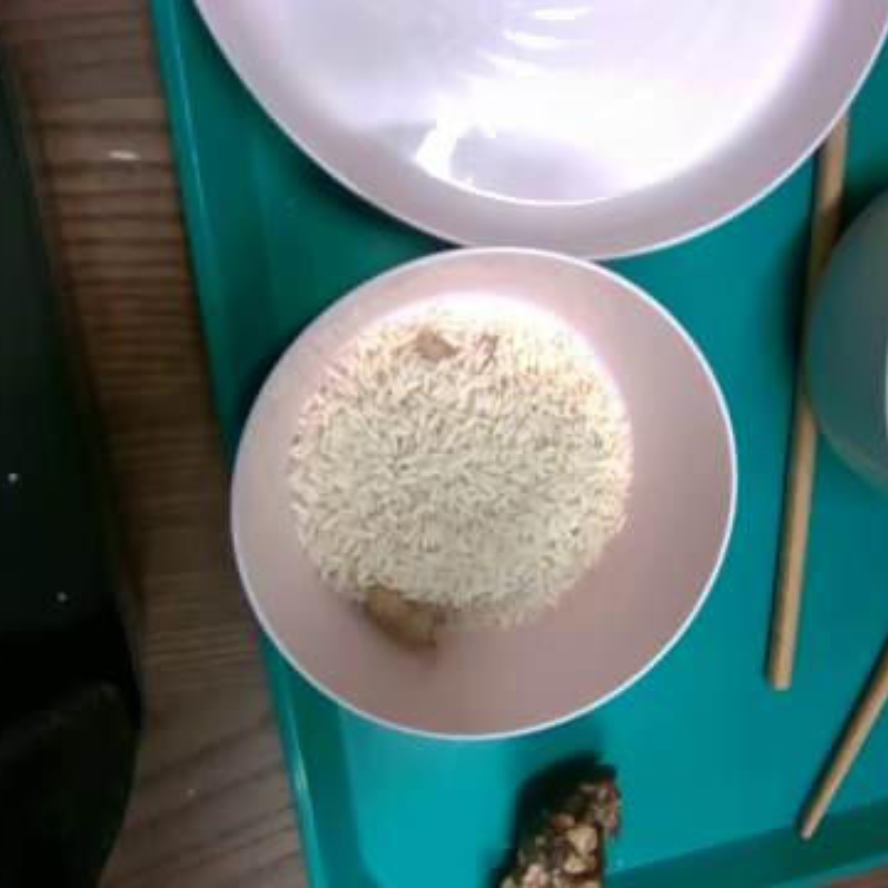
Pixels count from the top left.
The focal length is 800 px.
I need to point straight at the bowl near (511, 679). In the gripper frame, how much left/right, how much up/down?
Left: 0.001 metres, then down: 0.077 metres.
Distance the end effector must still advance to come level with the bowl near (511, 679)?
0.093 metres.
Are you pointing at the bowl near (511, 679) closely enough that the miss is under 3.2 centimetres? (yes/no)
No.
